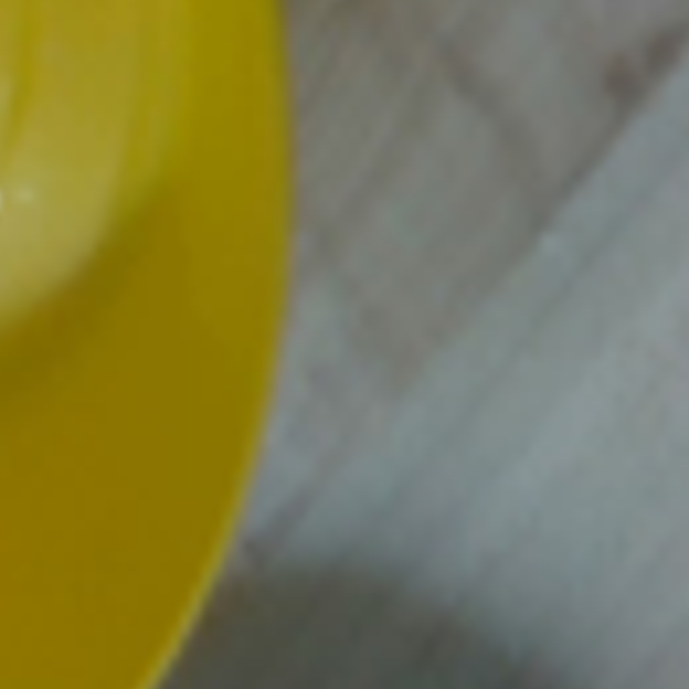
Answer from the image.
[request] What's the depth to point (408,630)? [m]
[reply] 0.184
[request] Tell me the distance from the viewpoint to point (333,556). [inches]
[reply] 7.1
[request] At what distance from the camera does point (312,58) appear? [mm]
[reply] 161
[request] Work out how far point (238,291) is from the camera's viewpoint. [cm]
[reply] 13.9
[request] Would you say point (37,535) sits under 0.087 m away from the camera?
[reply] no
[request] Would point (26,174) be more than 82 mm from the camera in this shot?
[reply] yes
